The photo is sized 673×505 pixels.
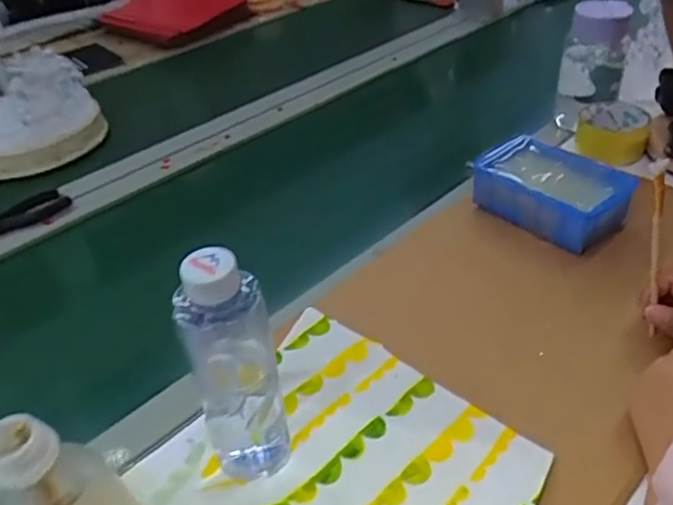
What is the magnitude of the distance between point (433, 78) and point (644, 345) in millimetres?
746

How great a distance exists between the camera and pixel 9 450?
0.916 feet

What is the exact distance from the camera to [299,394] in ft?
1.647

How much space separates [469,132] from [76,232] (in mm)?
807

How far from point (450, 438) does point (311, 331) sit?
0.526 feet

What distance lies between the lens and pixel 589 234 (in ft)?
2.006

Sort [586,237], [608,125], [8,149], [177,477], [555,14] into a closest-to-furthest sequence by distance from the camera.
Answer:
[177,477] < [586,237] < [608,125] < [8,149] < [555,14]

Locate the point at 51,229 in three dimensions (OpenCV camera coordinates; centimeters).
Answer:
(-33.0, -2.6, 73.4)

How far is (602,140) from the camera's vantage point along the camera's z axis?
0.772m

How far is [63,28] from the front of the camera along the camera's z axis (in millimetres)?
1159

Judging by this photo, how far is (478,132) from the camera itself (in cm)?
129.5

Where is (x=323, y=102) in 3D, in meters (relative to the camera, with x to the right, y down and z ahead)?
(-0.020, -0.224, 0.947)

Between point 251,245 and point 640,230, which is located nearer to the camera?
point 640,230

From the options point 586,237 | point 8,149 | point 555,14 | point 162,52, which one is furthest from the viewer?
point 555,14

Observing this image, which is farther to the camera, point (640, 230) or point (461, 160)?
point (461, 160)

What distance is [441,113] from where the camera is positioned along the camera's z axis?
1.202m

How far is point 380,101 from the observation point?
1048 mm

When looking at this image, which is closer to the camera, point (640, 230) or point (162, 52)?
point (640, 230)

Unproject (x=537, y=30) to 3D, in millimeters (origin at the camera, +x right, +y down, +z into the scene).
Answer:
(414, -458, 1300)

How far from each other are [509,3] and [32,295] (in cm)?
100.8

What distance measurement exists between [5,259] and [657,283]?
656 mm

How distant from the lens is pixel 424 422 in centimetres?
47.7

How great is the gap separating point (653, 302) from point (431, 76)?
742 millimetres
